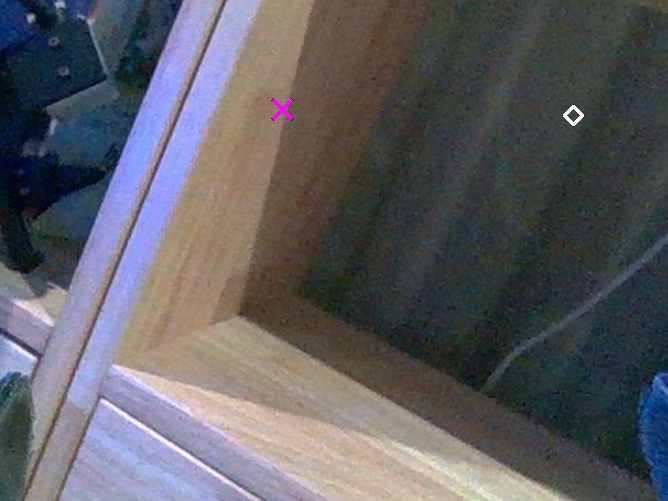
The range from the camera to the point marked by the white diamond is 68.7 cm.
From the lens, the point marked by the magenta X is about 43.1 cm away.
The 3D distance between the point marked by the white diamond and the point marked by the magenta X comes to 35.5 cm.
